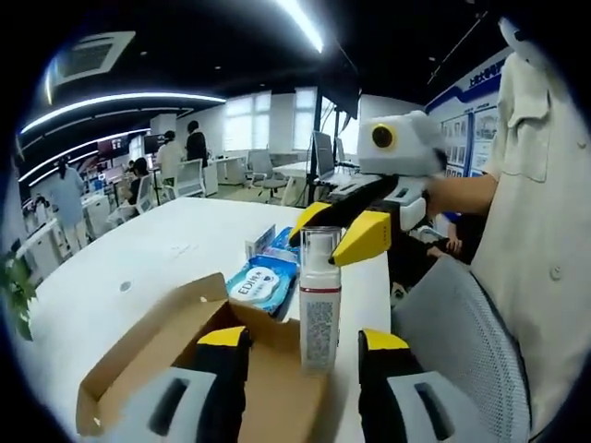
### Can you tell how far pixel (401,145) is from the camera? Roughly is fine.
Approx. 152 mm.

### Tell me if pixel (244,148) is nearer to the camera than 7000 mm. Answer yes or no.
Yes.

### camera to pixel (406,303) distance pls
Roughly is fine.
Approx. 324 mm.

